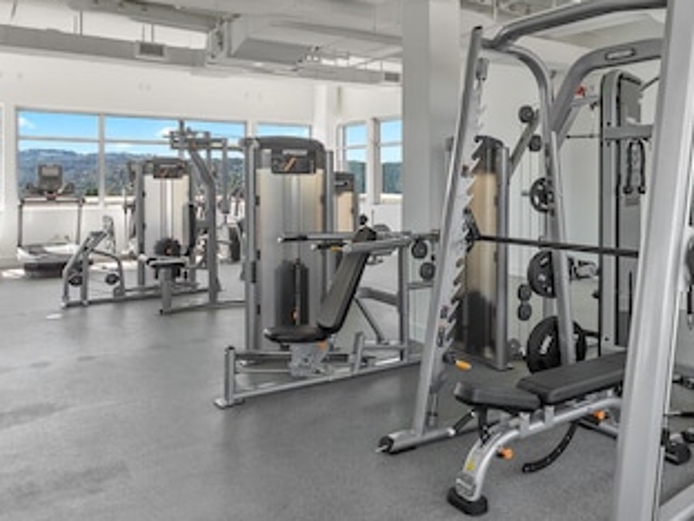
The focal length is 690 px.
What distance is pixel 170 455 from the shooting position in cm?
365

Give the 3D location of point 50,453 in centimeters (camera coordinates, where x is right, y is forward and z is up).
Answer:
(-140, 378, -92)

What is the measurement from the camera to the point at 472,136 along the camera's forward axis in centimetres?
331

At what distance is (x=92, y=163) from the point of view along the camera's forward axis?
12241mm

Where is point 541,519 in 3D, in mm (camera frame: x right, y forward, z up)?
(779, 2708, -1016)

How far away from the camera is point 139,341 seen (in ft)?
20.1

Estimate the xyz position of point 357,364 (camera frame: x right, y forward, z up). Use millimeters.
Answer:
(102, 4775, -684)

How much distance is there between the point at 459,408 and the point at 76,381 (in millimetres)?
2581

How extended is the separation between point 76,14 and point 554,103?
741 centimetres

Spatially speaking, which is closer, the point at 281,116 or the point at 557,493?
the point at 557,493

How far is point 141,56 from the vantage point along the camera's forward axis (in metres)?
8.12

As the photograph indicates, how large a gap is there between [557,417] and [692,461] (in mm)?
811

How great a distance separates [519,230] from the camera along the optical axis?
331 inches

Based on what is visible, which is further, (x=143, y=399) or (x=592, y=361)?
(x=143, y=399)

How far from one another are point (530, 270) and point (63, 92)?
32.6 feet

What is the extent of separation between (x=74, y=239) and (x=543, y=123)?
1006cm

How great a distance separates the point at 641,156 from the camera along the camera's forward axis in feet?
13.0

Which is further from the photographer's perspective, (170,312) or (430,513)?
(170,312)

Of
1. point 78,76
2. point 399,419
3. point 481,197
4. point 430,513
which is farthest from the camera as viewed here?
point 78,76

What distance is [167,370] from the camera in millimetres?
5204

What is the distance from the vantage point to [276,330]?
452cm

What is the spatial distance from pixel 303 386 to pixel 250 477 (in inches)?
50.4

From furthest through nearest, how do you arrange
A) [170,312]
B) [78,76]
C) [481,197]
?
[78,76] > [170,312] > [481,197]
